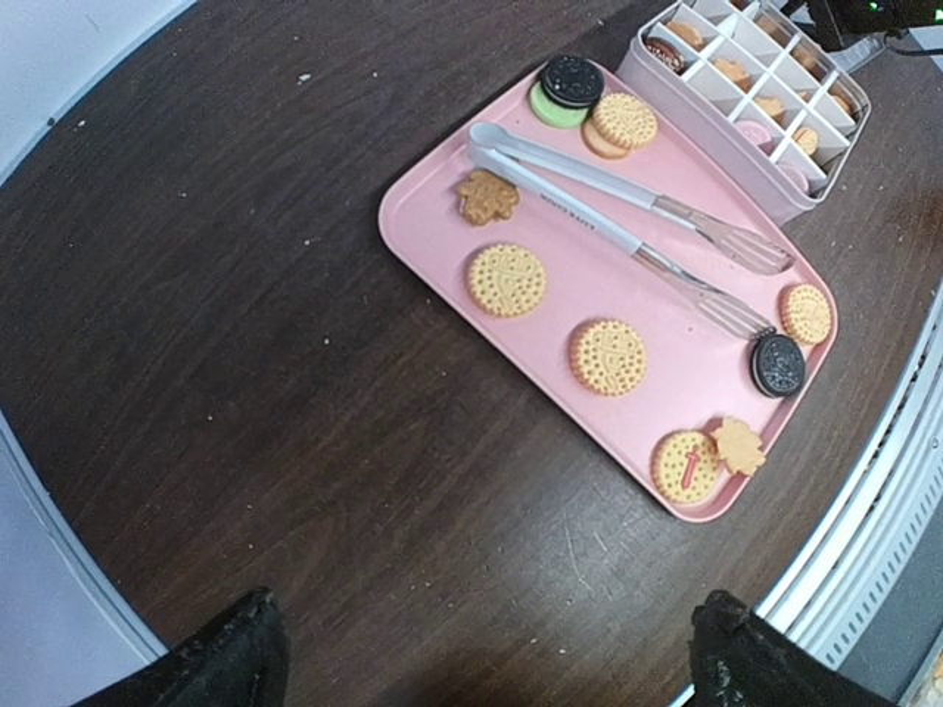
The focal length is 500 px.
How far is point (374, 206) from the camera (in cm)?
31.1
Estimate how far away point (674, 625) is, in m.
0.30
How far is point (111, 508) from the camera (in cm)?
26.9
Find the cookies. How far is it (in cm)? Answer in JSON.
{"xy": [506, 280], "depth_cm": 30.0}
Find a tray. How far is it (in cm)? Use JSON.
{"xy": [444, 221], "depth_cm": 31.1}
